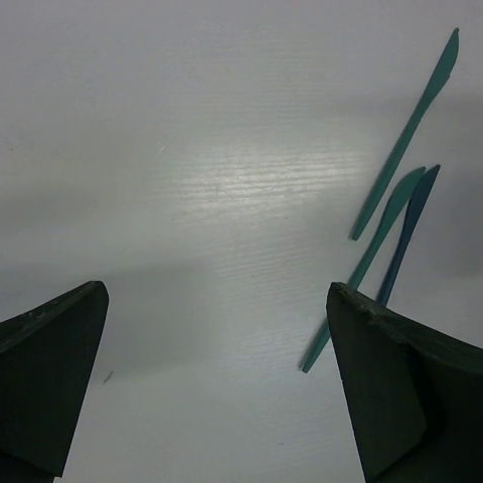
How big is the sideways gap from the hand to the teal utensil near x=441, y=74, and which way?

I'd say 17.3 cm to the right.

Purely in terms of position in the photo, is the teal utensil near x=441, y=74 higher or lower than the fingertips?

The teal utensil near x=441, y=74 is higher in the photo.

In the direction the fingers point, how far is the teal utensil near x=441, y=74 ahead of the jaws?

21.9 cm from the fingertips.

